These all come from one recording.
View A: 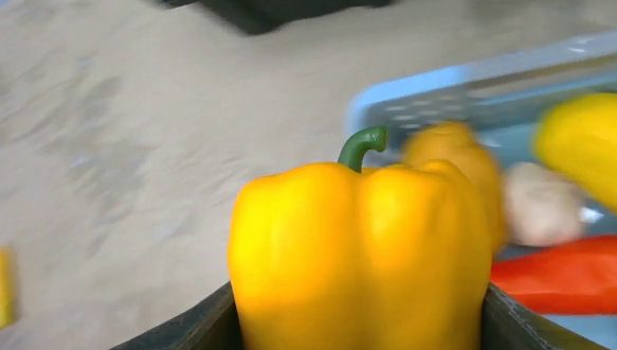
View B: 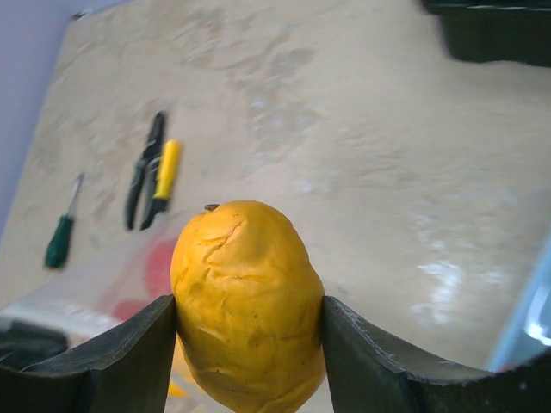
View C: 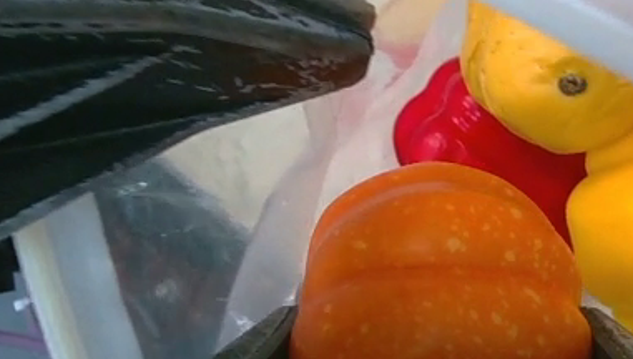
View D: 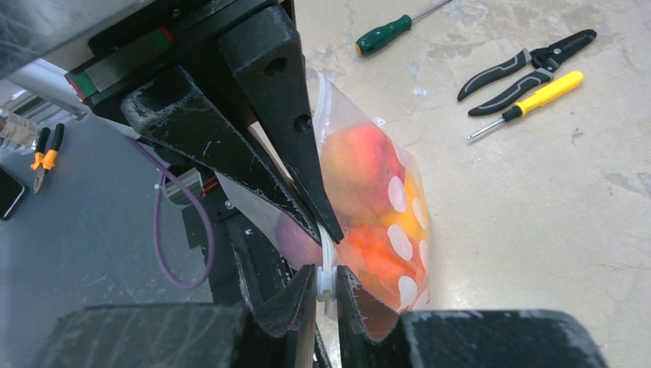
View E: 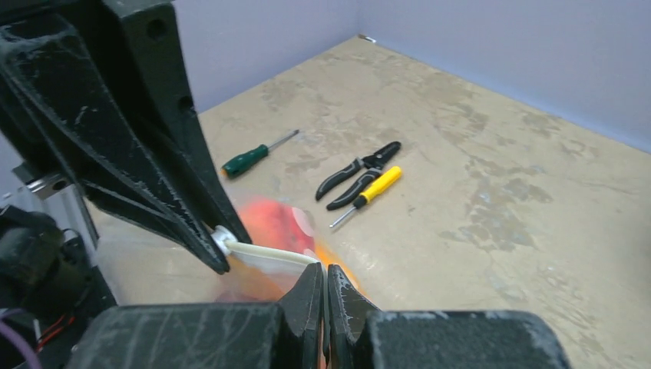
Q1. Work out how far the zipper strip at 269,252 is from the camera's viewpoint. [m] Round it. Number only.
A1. 0.16

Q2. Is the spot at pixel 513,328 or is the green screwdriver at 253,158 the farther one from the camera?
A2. green screwdriver at 253,158

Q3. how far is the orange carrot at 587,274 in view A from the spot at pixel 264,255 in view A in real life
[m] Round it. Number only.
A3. 0.19

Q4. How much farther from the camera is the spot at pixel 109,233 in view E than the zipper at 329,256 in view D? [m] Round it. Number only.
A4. 0.34

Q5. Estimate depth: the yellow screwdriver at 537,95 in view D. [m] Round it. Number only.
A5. 0.39

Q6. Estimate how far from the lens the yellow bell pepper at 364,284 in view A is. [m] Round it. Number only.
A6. 0.10

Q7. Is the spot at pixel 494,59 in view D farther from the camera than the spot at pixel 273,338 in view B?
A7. yes

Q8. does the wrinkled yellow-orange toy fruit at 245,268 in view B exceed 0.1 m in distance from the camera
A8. yes

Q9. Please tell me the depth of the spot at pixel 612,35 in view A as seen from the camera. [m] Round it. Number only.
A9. 0.20

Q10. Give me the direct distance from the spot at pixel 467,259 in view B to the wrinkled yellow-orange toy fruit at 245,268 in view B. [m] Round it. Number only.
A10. 0.25

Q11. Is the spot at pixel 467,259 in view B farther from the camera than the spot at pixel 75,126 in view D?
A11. no

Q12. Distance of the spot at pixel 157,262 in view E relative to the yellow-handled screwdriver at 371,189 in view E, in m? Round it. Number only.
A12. 0.32

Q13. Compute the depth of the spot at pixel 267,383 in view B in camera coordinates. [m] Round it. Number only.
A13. 0.13

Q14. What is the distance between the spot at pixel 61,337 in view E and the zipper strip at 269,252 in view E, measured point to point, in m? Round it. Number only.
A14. 0.40

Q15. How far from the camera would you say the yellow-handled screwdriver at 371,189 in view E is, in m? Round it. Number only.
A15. 0.49

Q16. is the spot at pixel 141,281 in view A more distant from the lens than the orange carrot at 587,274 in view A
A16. yes

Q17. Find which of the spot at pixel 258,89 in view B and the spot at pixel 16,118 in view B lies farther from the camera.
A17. spot at pixel 16,118 in view B

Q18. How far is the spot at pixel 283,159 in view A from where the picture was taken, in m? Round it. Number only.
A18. 0.37

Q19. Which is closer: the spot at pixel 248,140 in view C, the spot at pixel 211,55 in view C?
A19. spot at pixel 211,55 in view C

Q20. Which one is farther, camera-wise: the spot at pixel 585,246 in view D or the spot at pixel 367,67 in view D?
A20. spot at pixel 367,67 in view D

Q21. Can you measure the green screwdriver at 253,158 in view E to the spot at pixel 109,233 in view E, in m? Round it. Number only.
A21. 0.25

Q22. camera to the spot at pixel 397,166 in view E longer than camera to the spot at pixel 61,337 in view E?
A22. yes

